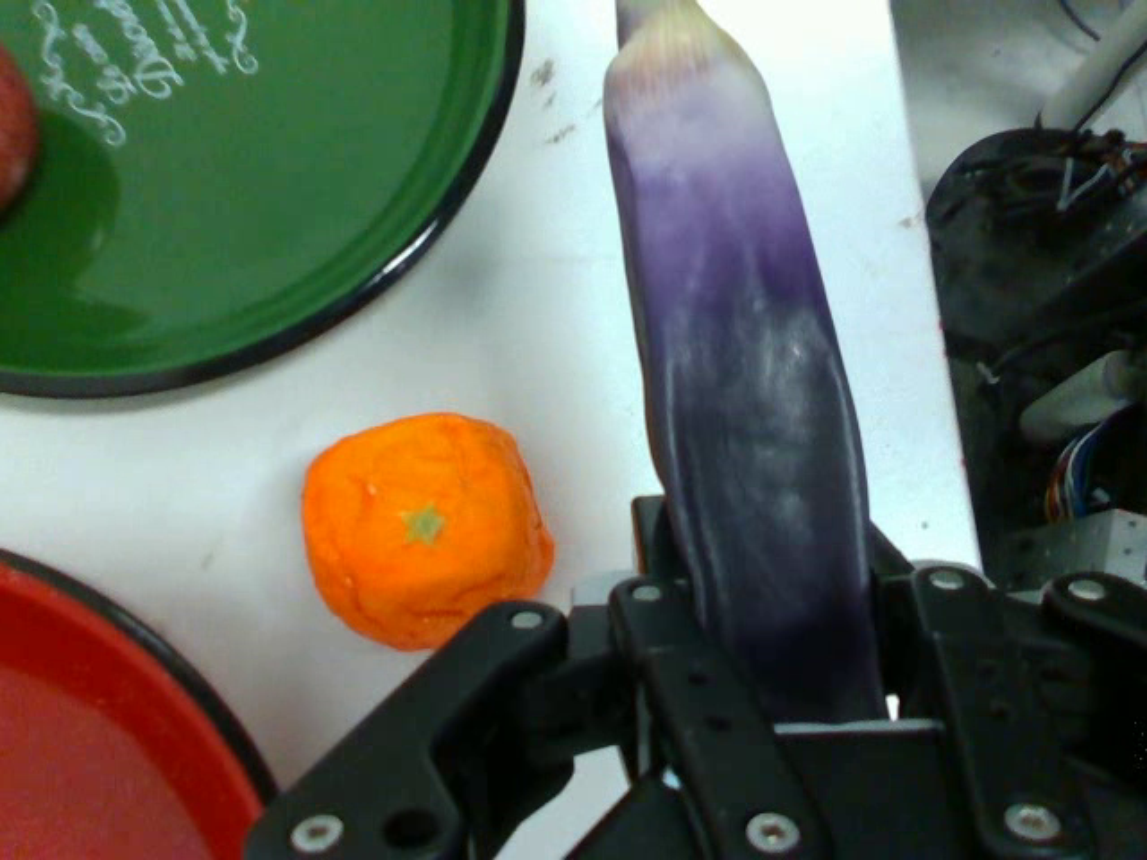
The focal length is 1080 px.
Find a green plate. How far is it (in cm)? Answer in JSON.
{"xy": [269, 215], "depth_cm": 31.2}
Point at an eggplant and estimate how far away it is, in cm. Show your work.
Pixel: (742, 450)
Endpoints: (644, 373), (838, 346)
Span in the image = √((838 − 644)² + (373 − 346)²) = 196 px
Real span ≈ 2.9 cm
Depth = focal length × real span / span in the image = 1080 × 2.9 / 196 = 16.0 cm
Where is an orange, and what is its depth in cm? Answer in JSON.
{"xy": [425, 529], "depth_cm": 24.9}
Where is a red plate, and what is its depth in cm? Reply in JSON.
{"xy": [106, 735], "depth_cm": 28.0}
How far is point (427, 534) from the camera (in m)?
0.249
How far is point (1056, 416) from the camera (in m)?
0.689
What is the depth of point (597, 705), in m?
0.143
